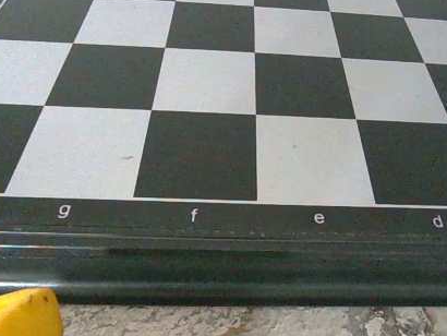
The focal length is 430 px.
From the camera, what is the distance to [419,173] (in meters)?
0.147

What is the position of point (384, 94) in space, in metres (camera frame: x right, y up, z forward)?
(0.068, 0.031, 0.174)

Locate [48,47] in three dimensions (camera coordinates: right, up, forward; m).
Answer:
(-0.074, 0.052, 0.187)

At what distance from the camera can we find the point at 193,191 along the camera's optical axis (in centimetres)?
14.1

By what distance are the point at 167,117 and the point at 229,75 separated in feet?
0.114

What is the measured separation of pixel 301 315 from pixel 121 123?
0.097 meters

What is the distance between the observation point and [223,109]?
0.543 feet

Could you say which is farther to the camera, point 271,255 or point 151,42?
point 151,42

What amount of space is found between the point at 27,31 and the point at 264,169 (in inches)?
4.97

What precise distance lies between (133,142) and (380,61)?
11.6 cm

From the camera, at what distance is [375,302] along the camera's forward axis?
15.8cm

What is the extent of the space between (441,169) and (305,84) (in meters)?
0.064

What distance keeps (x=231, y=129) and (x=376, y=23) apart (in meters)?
0.107

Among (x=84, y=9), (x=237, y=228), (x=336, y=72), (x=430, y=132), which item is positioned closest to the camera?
(x=237, y=228)

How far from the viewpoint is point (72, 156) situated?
0.150 m

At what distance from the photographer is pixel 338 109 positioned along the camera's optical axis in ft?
0.548

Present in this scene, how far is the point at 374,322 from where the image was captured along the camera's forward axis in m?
0.156

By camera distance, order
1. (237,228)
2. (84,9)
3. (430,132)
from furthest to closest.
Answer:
(84,9) → (430,132) → (237,228)

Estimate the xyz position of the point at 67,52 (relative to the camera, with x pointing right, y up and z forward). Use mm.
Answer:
(-66, 49, 185)

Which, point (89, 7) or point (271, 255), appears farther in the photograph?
point (89, 7)

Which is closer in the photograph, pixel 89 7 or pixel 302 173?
pixel 302 173

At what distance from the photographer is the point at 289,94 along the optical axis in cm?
17.2

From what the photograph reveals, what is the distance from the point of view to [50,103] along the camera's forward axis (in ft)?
0.542
